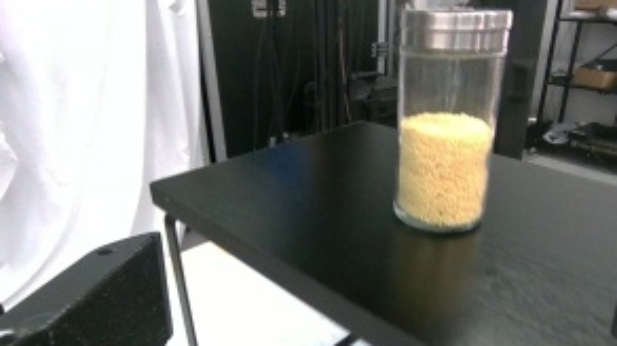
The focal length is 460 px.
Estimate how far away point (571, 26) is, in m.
2.858
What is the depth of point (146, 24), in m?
1.539
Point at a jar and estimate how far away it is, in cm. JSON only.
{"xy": [453, 53], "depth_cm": 18.9}
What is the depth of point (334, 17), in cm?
124.3
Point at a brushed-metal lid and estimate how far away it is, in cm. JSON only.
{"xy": [468, 30], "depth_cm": 18.4}
